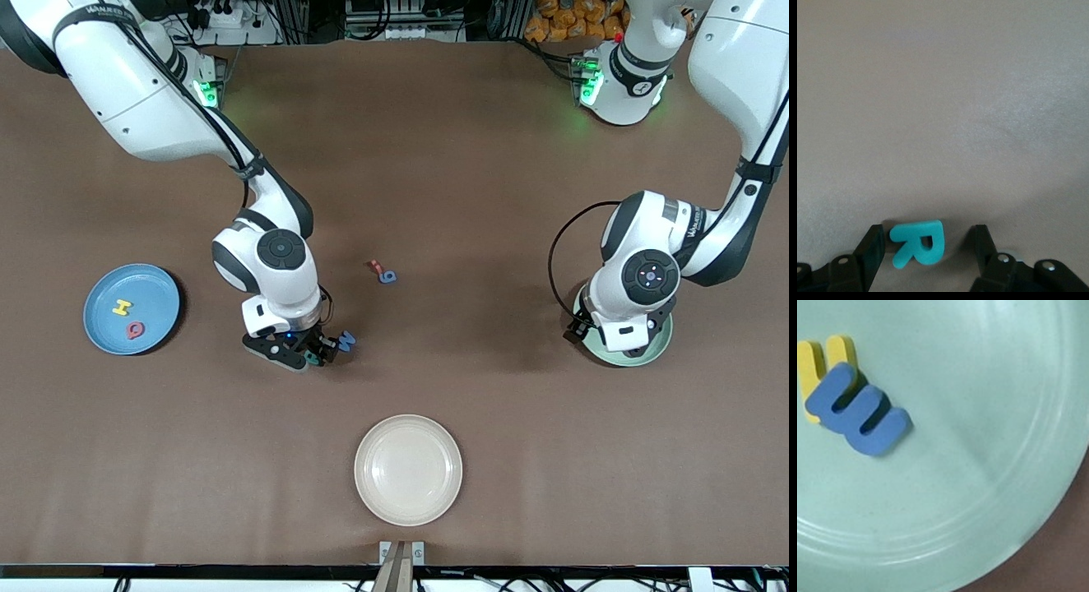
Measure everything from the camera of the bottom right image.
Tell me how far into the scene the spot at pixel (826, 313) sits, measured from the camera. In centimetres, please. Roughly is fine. 21 cm
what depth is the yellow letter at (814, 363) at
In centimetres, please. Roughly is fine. 21 cm
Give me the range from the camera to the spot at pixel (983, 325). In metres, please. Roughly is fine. 0.20 m
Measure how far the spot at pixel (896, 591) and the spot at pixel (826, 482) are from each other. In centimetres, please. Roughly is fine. 6 cm
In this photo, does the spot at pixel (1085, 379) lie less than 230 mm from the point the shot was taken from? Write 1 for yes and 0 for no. 1
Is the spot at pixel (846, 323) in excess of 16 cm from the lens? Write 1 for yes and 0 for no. 1
